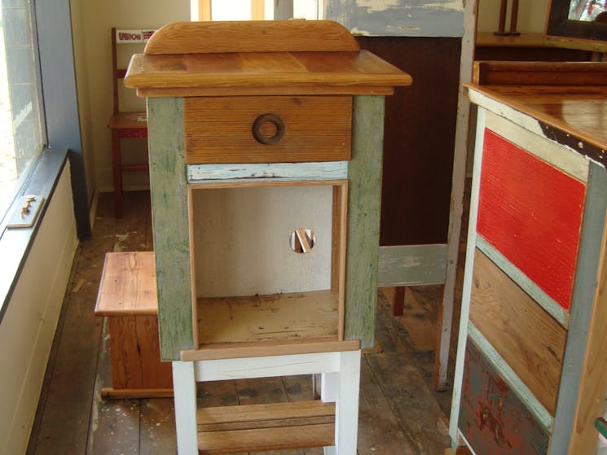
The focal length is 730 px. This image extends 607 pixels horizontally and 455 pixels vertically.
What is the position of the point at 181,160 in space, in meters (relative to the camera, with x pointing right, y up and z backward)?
(-0.23, 0.13, -1.38)

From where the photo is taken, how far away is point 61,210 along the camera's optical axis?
336cm

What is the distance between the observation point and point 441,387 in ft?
8.08

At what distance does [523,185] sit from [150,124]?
0.75 m

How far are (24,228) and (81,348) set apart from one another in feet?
1.64

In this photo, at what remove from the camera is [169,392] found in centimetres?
240

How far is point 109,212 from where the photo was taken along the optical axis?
4266 millimetres

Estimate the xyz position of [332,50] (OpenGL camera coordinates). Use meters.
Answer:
(0.06, 0.38, -1.56)

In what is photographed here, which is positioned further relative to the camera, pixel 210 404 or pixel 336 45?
pixel 210 404

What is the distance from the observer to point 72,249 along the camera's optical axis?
3.55m

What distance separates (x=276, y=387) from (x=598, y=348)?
4.66ft

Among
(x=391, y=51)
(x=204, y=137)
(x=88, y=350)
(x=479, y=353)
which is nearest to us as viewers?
(x=204, y=137)

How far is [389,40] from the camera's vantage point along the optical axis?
2.14 meters

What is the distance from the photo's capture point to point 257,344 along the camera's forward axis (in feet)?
5.15

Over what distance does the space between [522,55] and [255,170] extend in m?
3.49

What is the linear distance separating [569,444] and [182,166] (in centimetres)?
89

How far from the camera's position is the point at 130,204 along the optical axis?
4.41m

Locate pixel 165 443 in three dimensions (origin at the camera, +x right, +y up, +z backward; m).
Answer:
(-0.41, -0.65, -2.17)

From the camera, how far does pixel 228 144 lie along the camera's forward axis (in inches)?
54.1

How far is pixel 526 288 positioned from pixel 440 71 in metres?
0.93

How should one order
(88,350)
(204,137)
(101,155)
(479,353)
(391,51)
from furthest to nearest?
(101,155)
(88,350)
(391,51)
(479,353)
(204,137)

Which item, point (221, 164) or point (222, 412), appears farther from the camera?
point (222, 412)

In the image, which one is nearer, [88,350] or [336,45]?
[336,45]
